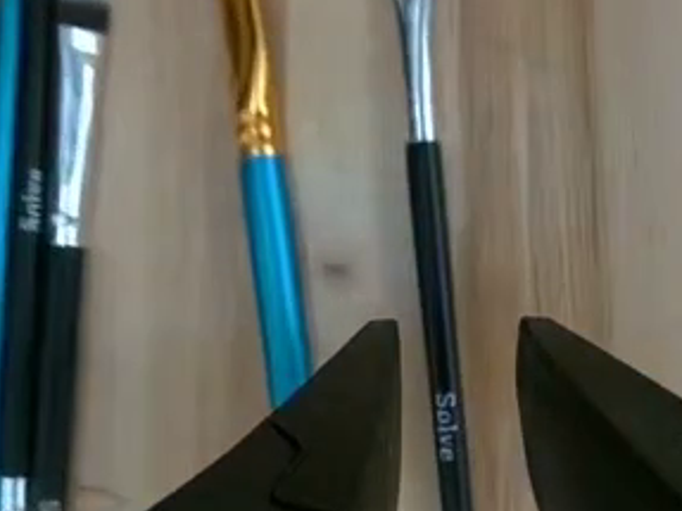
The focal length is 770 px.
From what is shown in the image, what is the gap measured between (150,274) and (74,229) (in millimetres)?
16

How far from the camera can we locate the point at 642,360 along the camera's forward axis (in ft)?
0.425

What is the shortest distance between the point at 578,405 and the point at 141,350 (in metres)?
0.088

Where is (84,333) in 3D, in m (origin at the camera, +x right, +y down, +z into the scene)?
(-0.047, 0.014, 0.147)

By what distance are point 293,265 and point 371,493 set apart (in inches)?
2.67

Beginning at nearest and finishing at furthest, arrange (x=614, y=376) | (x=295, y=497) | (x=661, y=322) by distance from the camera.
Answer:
(x=295, y=497) < (x=614, y=376) < (x=661, y=322)

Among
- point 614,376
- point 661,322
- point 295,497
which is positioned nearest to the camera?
point 295,497

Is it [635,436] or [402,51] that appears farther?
[402,51]

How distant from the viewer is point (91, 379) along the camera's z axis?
0.480 feet

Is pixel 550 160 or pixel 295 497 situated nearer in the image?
pixel 295 497

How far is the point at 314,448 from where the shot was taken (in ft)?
0.232

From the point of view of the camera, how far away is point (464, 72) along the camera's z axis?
13.6 centimetres

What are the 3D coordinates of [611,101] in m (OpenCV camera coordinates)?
(0.047, -0.027, 0.132)

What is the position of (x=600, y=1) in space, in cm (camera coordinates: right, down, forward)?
(4.6, -4.5, 13.2)

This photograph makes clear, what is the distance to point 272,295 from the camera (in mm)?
137

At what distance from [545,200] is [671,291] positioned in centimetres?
2.6

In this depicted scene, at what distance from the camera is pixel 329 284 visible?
13.9cm

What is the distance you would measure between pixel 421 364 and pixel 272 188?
4.1 cm

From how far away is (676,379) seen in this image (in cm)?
12.9

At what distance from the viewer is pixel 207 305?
0.143 metres

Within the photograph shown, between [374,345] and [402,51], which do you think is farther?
[402,51]

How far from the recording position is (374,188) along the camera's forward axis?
0.138 metres
